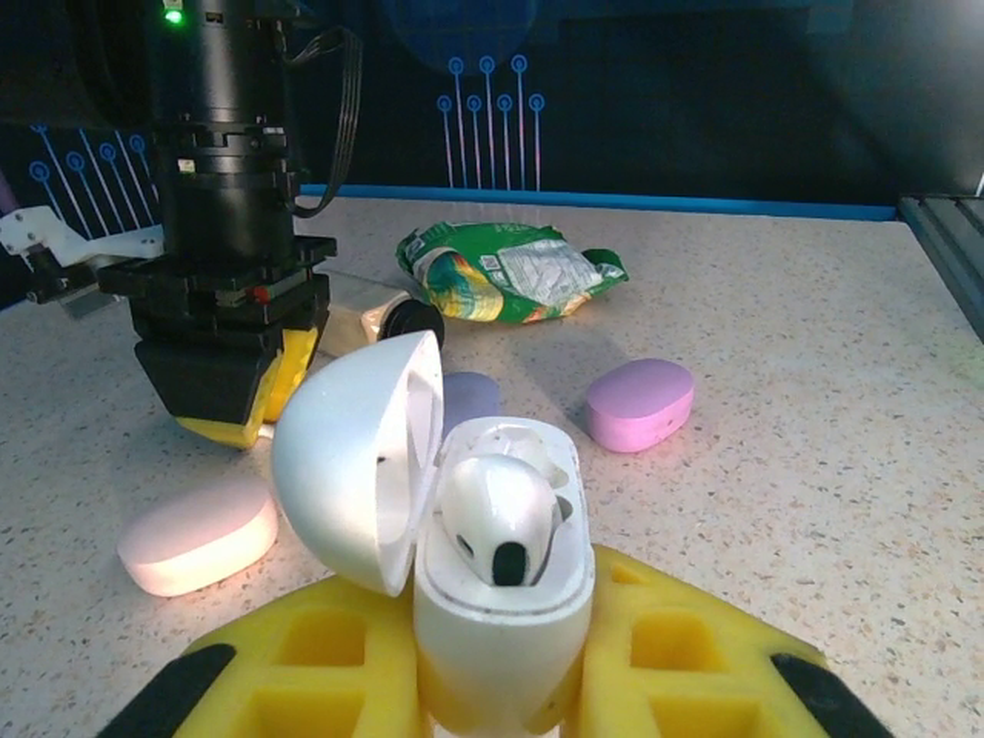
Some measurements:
To be placed on the green snack bag seen at (x=508, y=269), does the white charging case seen at (x=508, y=592) have to go down or up in the frame?
Up.

Would a person carrying the green snack bag seen at (x=508, y=269) over to the pink case seen at (x=200, y=535) have to move it toward the right or the left side of the photo?
Left.

To place the purple case seen at (x=641, y=403) at the horizontal centre of the image, should we move it left or right?
Left.

If the white charging case seen at (x=508, y=592) were picked up and set down at the pink case seen at (x=200, y=535), which way would it have moved across the image: left or right?
Left.

